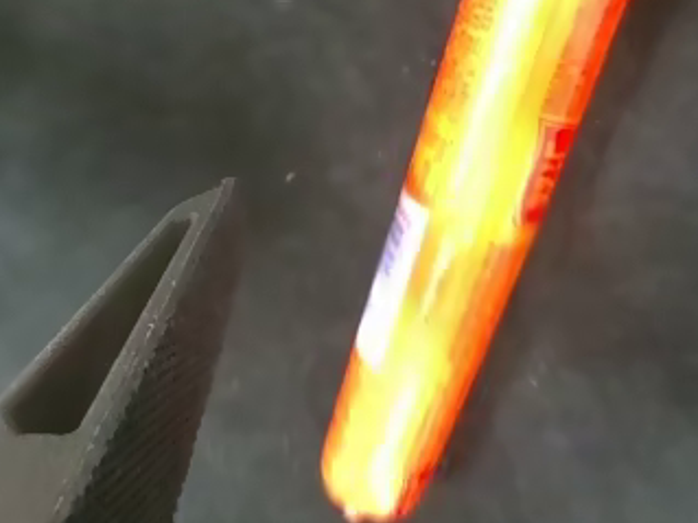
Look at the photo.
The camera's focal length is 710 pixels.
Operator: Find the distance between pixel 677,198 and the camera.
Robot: approx. 0.146 m
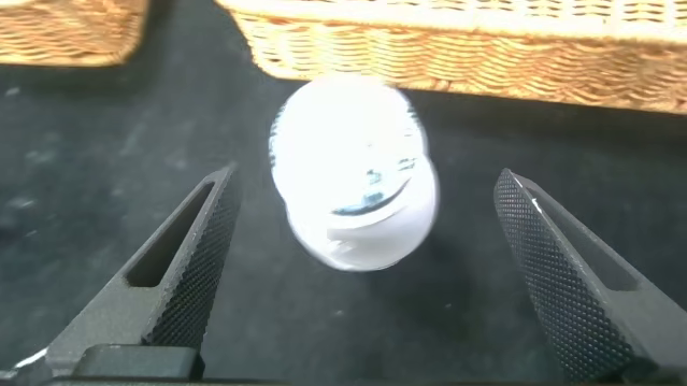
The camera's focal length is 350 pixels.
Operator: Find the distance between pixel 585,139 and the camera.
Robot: approx. 0.203 m
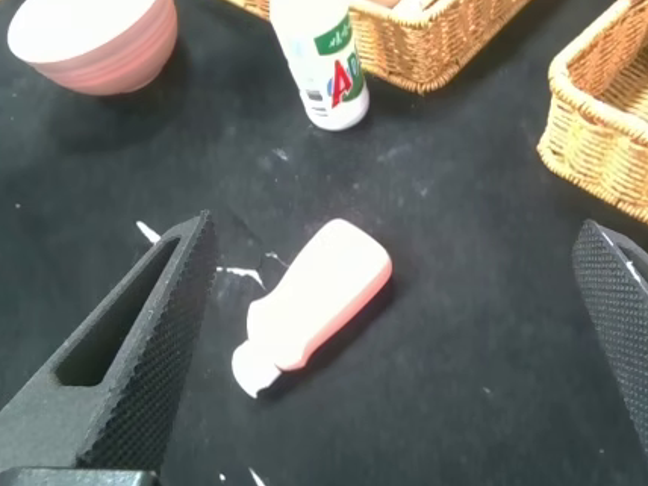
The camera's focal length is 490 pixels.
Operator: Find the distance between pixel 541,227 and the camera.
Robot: approx. 0.304 m
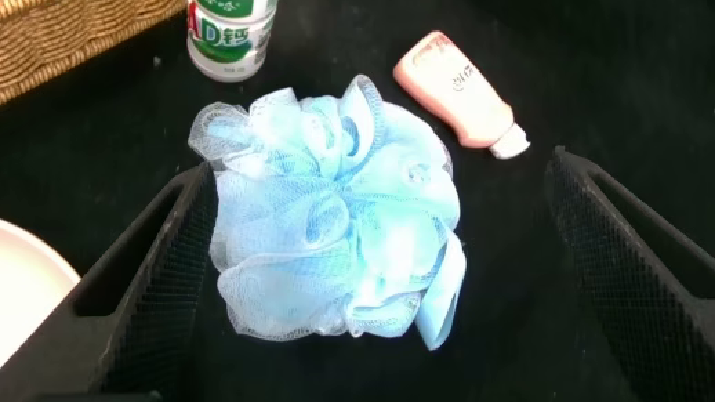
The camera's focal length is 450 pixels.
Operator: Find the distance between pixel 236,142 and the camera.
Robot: approx. 0.209 m
